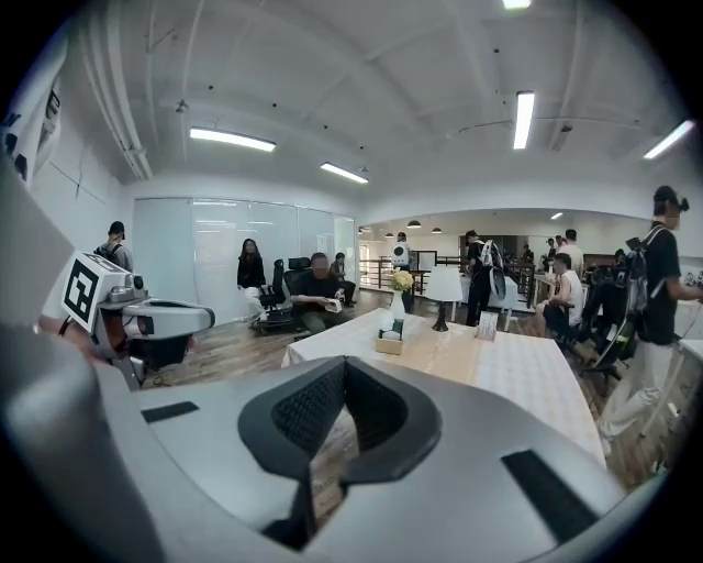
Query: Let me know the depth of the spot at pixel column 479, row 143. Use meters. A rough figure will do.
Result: about 2.30 meters
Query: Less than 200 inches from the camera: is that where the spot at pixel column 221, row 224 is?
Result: yep
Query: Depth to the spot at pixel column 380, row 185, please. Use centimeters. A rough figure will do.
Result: about 419 centimeters
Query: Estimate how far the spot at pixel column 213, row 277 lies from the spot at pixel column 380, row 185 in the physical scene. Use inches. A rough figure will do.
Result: about 177 inches
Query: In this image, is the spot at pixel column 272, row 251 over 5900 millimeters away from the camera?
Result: nope
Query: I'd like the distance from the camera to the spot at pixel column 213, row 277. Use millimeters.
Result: about 2520 millimeters
